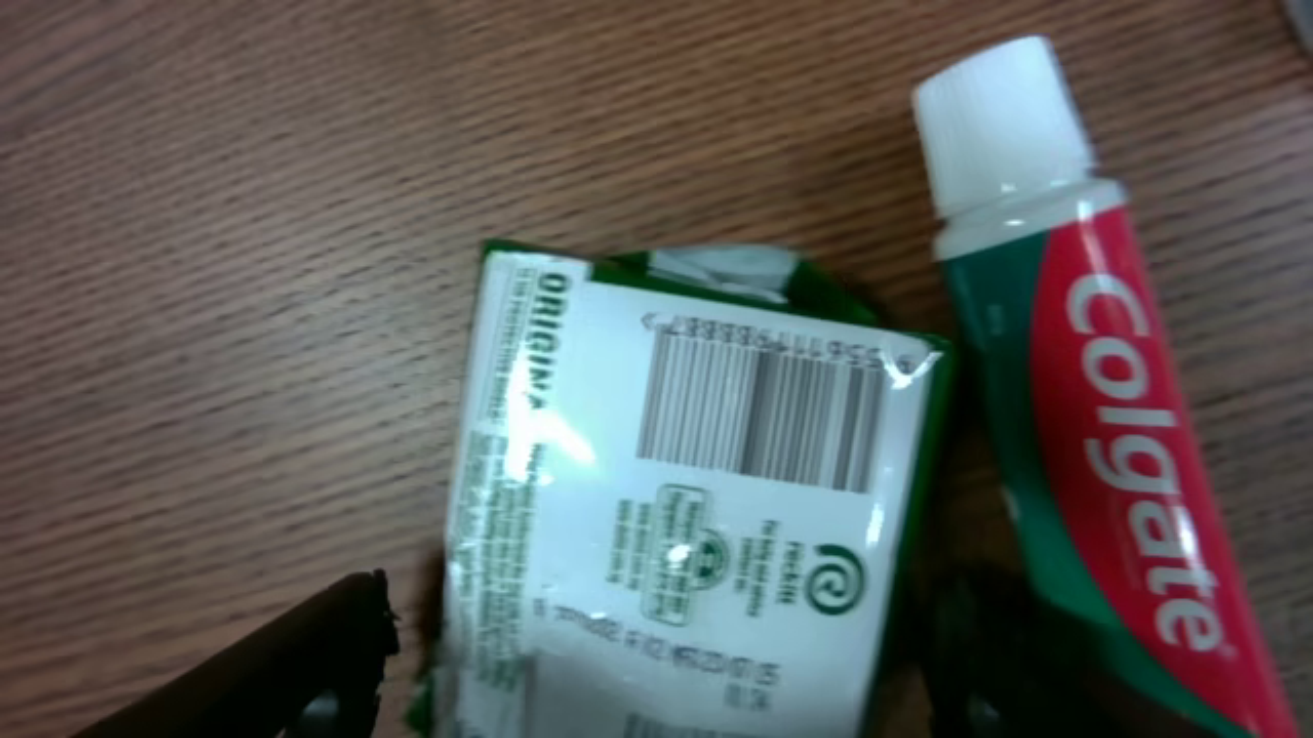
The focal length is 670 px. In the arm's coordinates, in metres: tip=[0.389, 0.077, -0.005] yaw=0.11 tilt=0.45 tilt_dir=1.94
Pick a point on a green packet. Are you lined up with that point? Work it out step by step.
Green packet: pixel (704, 417)
Spot straight below the gripper: (651, 606)
Error right in the picture: about 0.008 m
Error up in the picture: about 0.029 m
Picture right, in the arm's axes = (cos(yaw), sin(yaw)) = (cos(0.11), sin(0.11)) = (0.994, 0.110)
Picture up, in the arm's axes = (-sin(yaw), cos(yaw)) = (-0.110, 0.994)
Move = error right * picture right + error up * picture up = 0.008 * (0.994, 0.110) + 0.029 * (-0.110, 0.994) = (0.005, 0.030) m
Goal = tip + move = (0.389, 0.077) + (0.005, 0.030) = (0.394, 0.107) m
Distance to move = sqrt(0.005^2 + 0.030^2) = 0.030 m
Lined up (within 0.02 m)? 0.030 >= 0.02, so no
